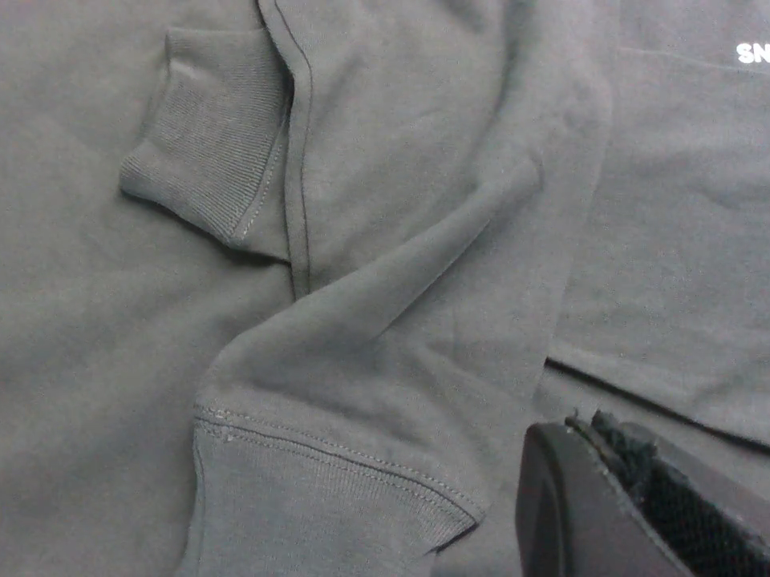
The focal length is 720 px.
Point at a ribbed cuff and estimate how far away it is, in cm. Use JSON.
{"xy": [301, 514], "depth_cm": 25.5}
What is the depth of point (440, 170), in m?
0.295
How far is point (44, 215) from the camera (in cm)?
28.5
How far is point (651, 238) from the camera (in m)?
0.289
